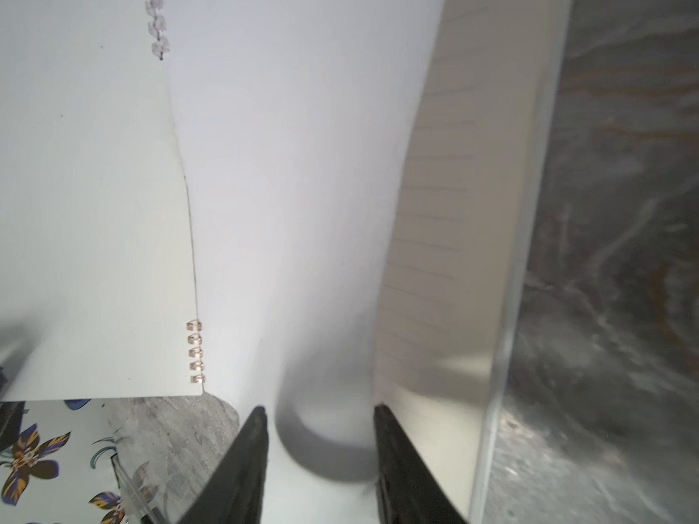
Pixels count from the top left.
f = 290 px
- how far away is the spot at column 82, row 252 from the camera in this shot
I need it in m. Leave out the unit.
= 0.169
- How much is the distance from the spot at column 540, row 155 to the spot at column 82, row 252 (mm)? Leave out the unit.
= 236
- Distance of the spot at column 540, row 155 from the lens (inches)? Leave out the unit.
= 3.2
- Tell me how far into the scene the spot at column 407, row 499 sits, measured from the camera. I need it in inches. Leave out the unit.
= 2.6
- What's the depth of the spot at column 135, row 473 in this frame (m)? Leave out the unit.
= 0.475
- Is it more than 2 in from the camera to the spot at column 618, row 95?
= yes
